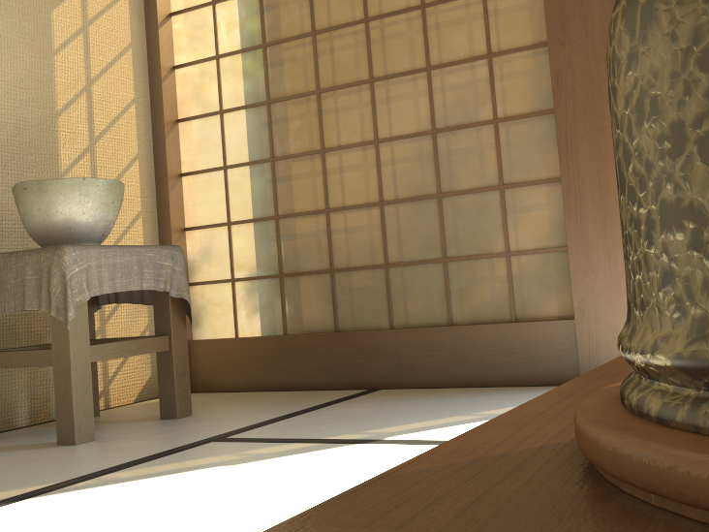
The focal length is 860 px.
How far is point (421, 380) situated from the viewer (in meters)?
3.30

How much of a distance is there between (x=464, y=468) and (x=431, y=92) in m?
3.17

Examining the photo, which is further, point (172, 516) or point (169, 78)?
point (169, 78)

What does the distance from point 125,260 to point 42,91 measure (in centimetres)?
102

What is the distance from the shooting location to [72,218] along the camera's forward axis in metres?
2.80

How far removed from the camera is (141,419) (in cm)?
305

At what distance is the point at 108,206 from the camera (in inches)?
113

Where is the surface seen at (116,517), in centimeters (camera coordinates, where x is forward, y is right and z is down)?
(165, -44, 47)

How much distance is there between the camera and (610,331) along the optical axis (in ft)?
9.49

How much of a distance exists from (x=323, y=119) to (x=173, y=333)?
1131mm

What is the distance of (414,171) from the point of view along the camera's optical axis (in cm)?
335

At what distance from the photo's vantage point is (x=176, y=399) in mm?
2965

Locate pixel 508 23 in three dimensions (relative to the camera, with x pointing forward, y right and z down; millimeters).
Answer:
(3147, 576, -903)

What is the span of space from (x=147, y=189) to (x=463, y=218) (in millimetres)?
1473

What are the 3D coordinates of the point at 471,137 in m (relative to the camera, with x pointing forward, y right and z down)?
(3.23, 0.44, -0.49)

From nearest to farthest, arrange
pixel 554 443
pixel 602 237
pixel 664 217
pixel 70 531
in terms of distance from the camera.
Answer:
pixel 664 217, pixel 554 443, pixel 70 531, pixel 602 237

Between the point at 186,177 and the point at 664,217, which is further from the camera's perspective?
the point at 186,177

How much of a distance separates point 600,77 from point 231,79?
5.45 ft

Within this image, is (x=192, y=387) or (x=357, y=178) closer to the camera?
(x=357, y=178)

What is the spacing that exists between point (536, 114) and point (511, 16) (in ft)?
1.27

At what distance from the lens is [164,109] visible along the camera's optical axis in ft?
12.7

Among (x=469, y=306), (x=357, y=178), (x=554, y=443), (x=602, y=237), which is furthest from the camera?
(x=357, y=178)

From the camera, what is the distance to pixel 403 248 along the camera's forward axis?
3.38m
